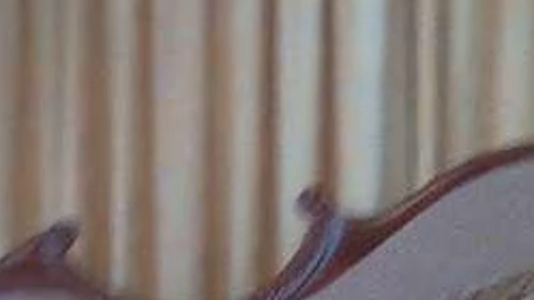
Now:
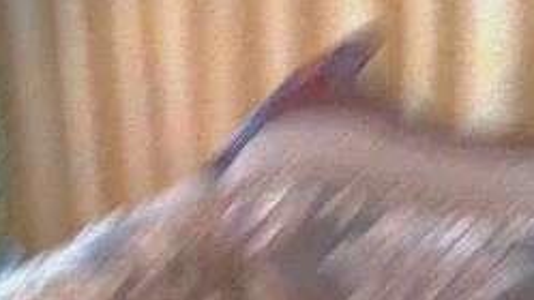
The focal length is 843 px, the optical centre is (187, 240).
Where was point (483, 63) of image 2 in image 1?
[171, 256]
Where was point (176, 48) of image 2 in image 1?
out of view
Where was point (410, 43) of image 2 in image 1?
[107, 241]
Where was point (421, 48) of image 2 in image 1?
[119, 242]
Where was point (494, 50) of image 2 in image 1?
[179, 245]
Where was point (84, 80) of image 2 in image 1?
out of view
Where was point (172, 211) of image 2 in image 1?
out of view
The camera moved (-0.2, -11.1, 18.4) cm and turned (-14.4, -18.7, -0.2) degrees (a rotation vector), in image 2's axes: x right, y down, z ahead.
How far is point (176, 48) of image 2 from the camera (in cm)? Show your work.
Match in image 1: out of view, so can't triangulate
Depth ~ 244.1 cm
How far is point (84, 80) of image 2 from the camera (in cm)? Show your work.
Match in image 1: out of view, so can't triangulate
Depth ~ 259.8 cm
